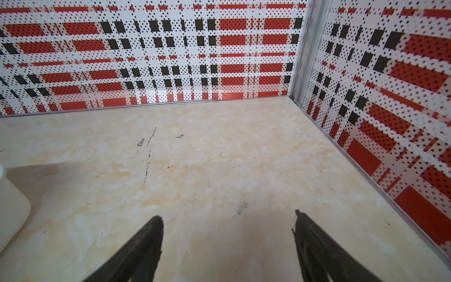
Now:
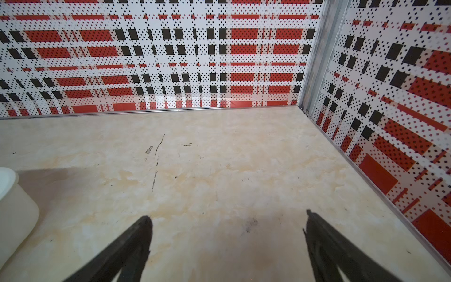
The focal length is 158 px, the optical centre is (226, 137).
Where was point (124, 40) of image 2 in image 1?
[111, 33]
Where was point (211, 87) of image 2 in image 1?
[202, 79]
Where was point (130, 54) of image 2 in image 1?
[117, 47]
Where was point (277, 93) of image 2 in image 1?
[268, 83]
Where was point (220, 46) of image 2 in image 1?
[210, 37]
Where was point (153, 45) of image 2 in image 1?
[141, 38]
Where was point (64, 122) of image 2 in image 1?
[52, 119]
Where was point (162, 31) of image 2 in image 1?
[149, 23]
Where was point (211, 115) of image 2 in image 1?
[202, 107]
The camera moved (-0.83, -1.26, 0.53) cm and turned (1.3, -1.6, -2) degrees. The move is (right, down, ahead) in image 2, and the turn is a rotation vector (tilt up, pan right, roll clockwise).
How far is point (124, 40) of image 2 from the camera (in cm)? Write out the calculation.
In image 1: (111, 33)
Lens distortion: small, but non-square pixels can throw off triangulation
Estimated depth ≈ 39.7 cm
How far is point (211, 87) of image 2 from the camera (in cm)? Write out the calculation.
In image 1: (202, 79)
Lens distortion: small
Corrected for the turn = (202, 79) rotated by (-1.3, 1.6, 2) degrees = (209, 83)
Disparity in y = 83 − 87 = -4 px, too small to triangulate
Estimated depth ≈ 47.1 cm
